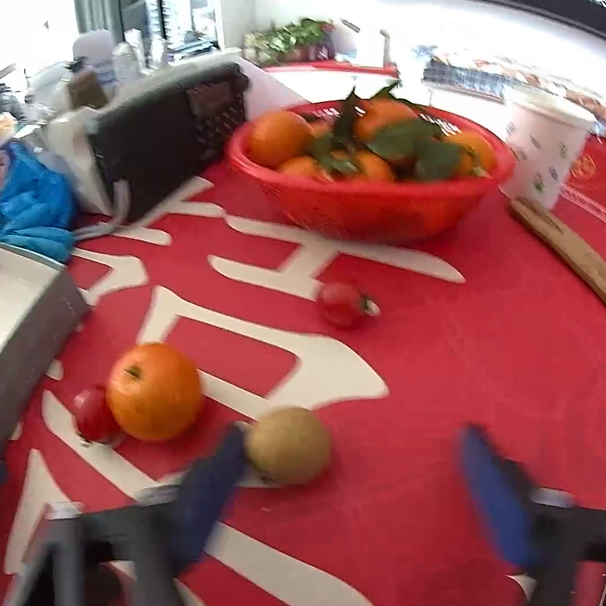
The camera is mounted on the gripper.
- Work out whether the cherry tomato or the red tablecloth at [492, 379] is the more distant one.
- The red tablecloth
- How much is the width of the brownish-green round fruit in cm? No need to be exact. Don't use digits.
- Three centimetres
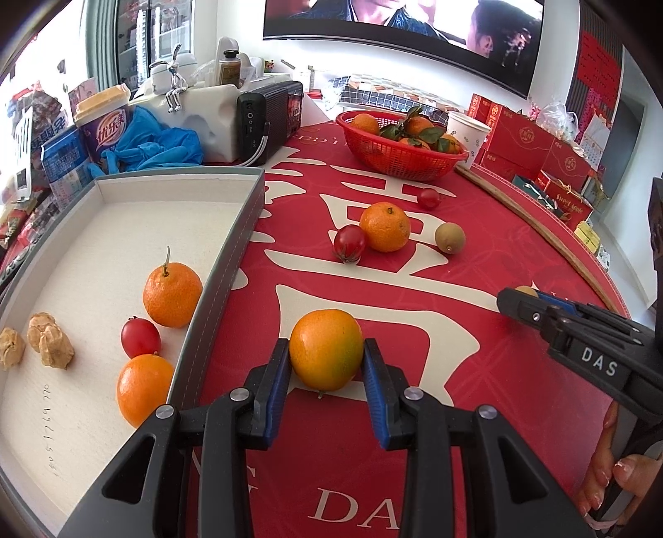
- Work out whether the cherry tomato or the grey tray is the more distant one.
- The grey tray
- How much is the width of the orange-green citrus fruit in cm? No need to be exact. Don't use digits.
- Three centimetres
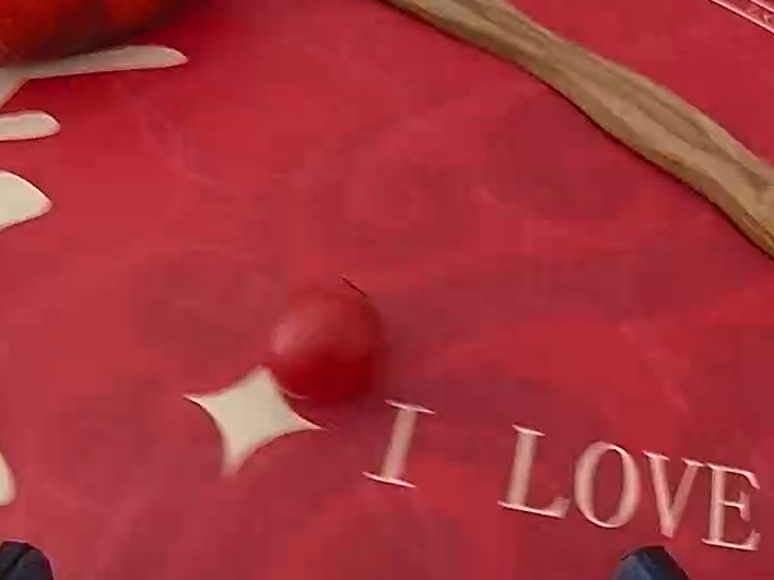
- Work out whether the long wooden strip or the lone cherry tomato is the more distant one.
- The long wooden strip
